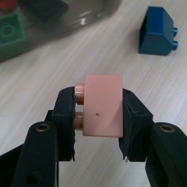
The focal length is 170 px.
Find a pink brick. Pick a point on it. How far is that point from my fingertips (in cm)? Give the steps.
Where the fingertips would meet: pixel (94, 104), depth ≈ 11.4 cm
Pink brick: pixel (103, 105), depth ≈ 9.3 cm
Forward = object depth - fingertip depth = 9.3 - 11.4 = -2.1 cm
Right of the fingertips ≈ 0.3 cm
Down from the fingertips ≈ -0.1 cm
Total distance = sqrt(forward^2 + right^2 + down^2) = sqrt((-2.1)^2 + 0.3^2 + (-0.1)^2) = 2.1 cm
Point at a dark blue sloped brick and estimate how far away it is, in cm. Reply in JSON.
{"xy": [157, 33], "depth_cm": 14.7}
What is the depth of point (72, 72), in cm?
17.5
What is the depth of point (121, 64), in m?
0.17
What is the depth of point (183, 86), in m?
0.16
